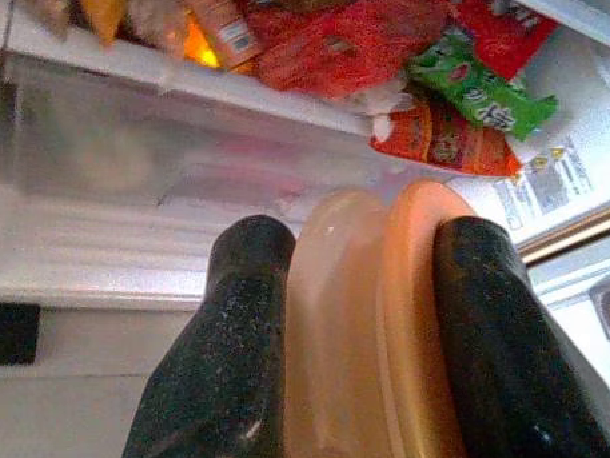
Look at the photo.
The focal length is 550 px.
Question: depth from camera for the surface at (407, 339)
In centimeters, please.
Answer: About 7.1cm

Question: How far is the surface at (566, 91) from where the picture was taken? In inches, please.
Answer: About 18.7in

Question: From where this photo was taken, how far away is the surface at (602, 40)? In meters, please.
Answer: About 0.411m

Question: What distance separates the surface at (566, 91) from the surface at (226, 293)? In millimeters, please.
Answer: About 488mm

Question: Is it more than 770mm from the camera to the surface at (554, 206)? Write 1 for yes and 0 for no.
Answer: 0

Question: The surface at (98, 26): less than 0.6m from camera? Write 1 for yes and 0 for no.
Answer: 1

